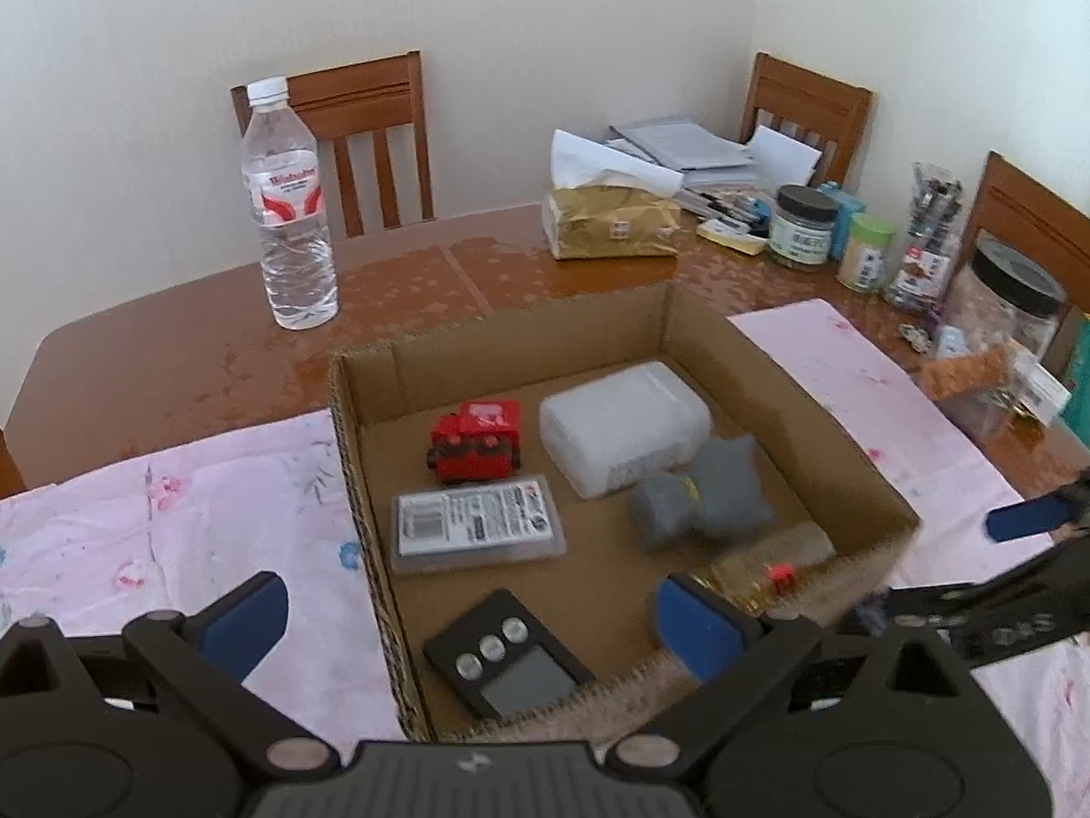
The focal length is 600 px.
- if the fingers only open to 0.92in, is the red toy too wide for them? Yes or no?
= yes
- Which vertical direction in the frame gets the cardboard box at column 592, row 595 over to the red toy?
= up
